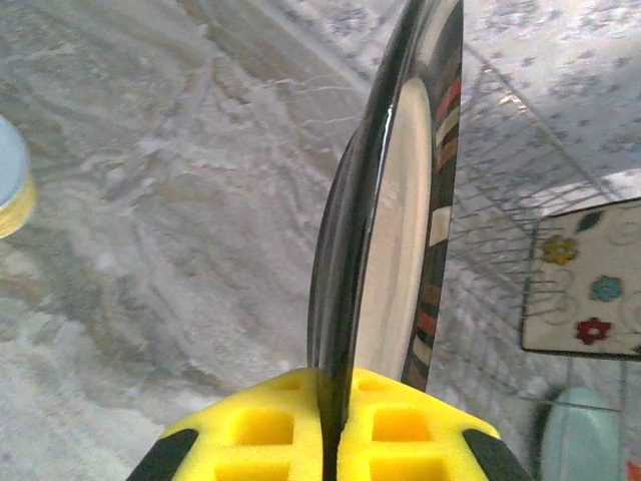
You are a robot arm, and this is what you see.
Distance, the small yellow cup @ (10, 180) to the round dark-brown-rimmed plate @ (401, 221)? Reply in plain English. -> They're about 23.3 cm apart.
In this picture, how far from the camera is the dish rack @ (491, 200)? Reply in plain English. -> The dish rack @ (491, 200) sits about 58.8 cm away.
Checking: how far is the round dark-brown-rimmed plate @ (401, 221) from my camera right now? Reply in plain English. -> Estimated at 18.1 cm.
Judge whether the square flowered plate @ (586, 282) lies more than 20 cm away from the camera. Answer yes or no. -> yes
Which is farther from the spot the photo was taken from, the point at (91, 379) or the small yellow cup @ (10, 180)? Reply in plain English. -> My answer is the point at (91, 379).
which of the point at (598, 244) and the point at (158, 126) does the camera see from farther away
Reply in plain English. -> The point at (598, 244).
